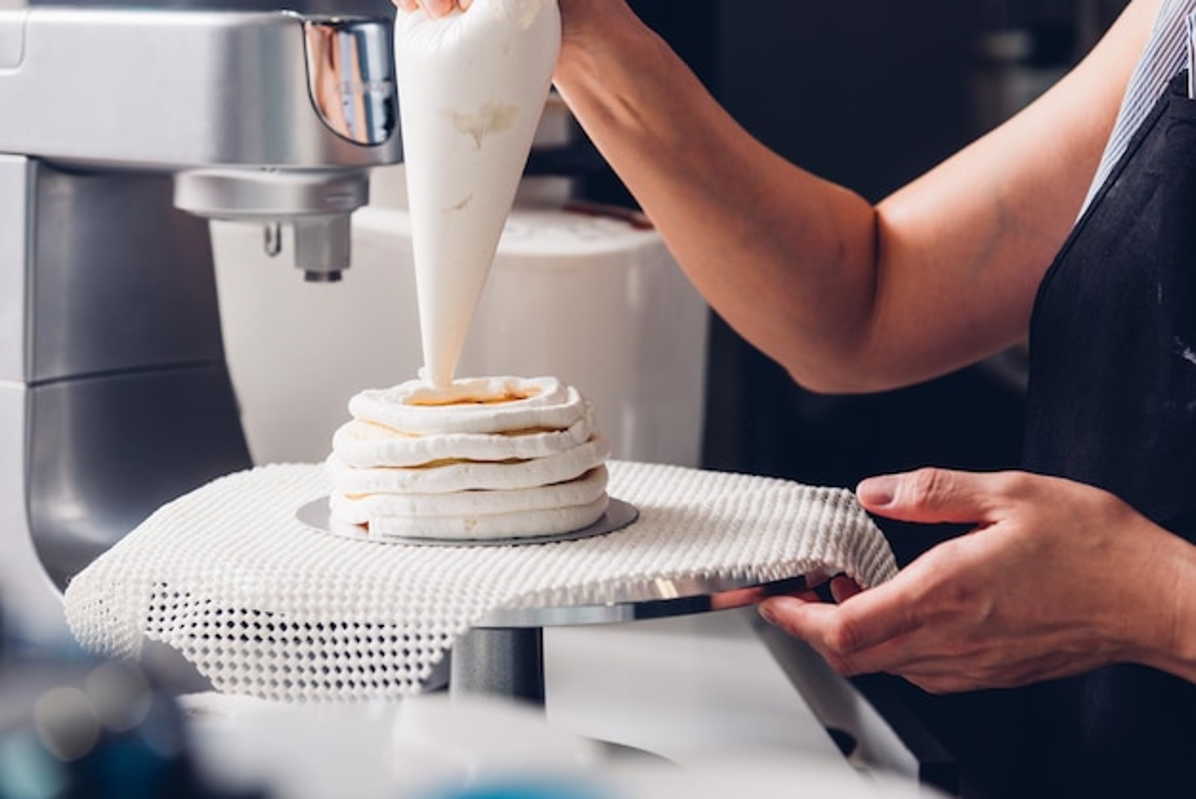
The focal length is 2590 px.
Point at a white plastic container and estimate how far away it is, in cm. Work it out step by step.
Position in the image: (516, 327)
Endpoints: (222, 320), (704, 331)
Apparent span = sqrt((704 - 222)^2 + (331 - 320)^2) = 482 px
Real span ≈ 31.0 cm
Distance = focal length * real span / apparent span = 2590 * 31.0 / 482 = 166.6 cm
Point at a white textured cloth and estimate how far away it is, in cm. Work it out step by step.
Position in the image: (427, 595)
Endpoints: (71, 612), (879, 532)
Apparent span = sqrt((879 - 71)^2 + (612 - 532)^2) = 812 px
Real span ≈ 31.9 cm
Distance = focal length * real span / apparent span = 2590 * 31.9 / 812 = 101.8 cm
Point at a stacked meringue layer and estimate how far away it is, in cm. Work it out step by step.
Position in the image: (469, 461)
Endpoints: (329, 469), (608, 455)
Apparent span = sqrt((608 - 329)^2 + (469 - 455)^2) = 279 px
Real span ≈ 11.5 cm
Distance = focal length * real span / apparent span = 2590 * 11.5 / 279 = 106.8 cm
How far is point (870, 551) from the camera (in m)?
1.113
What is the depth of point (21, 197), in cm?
131.6
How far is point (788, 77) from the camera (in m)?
2.059
